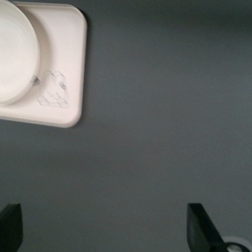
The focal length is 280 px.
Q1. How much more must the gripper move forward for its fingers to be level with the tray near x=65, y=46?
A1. 37.9 centimeters

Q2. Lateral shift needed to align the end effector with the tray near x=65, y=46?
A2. Left by 8.3 centimeters

